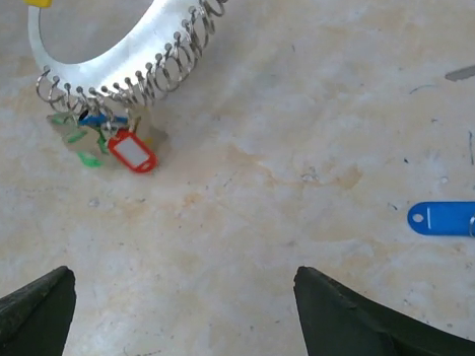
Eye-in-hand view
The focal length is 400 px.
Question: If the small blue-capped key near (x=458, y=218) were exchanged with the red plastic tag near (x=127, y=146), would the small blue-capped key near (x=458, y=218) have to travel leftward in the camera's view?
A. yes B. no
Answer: A. yes

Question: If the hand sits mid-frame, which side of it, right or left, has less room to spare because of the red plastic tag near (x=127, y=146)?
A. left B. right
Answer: A. left

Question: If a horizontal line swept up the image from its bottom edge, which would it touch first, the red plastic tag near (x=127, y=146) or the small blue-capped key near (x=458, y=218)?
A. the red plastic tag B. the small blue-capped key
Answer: B. the small blue-capped key

